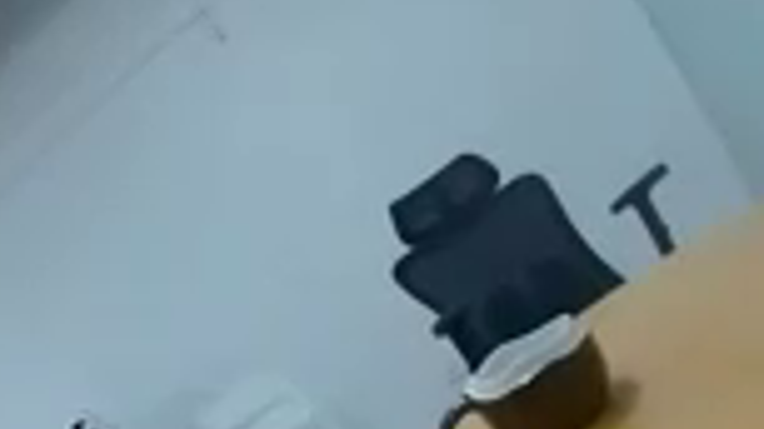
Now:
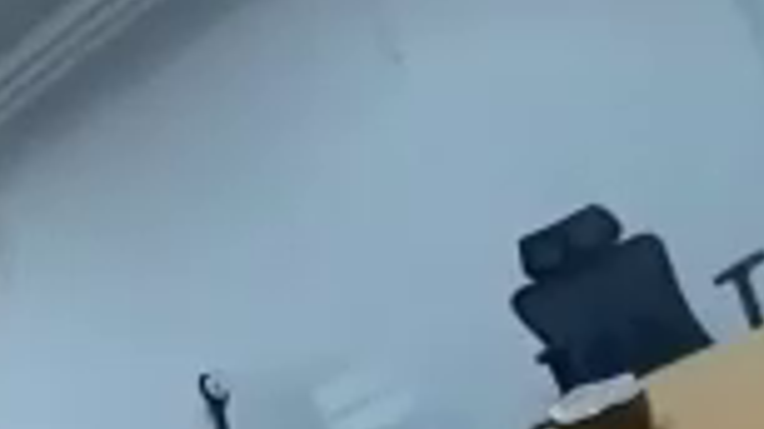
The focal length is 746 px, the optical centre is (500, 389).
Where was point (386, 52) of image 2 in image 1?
[212, 34]
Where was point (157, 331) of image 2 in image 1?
[21, 385]
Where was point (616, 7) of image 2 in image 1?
out of view
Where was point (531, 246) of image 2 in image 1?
[404, 211]
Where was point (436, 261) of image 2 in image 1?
[307, 247]
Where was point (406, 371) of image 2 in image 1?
[295, 373]
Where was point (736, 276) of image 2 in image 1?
[635, 199]
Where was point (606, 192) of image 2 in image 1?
[476, 139]
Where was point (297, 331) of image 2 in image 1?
[171, 355]
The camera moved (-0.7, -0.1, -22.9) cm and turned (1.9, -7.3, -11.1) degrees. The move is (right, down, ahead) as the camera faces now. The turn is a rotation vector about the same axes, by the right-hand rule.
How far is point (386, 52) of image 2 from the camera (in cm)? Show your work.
Same point in image 1: (212, 34)
Lens distortion: too large to triangulate
Depth ≈ 302.2 cm
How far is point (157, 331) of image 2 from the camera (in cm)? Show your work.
Same point in image 1: (21, 385)
Lens distortion: too large to triangulate
Depth ≈ 342.8 cm
